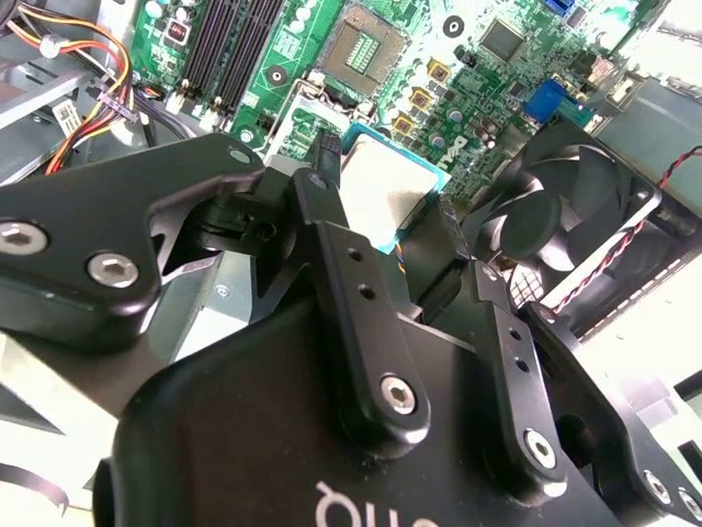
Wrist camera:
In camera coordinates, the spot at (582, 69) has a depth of 246 millimetres.
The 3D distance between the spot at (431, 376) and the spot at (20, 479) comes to 464 millimetres.
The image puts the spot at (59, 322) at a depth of 60 millimetres.
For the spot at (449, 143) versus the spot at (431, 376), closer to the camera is the spot at (431, 376).
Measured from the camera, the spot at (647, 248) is 164 millimetres away.
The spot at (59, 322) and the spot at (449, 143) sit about 265 millimetres from each other.
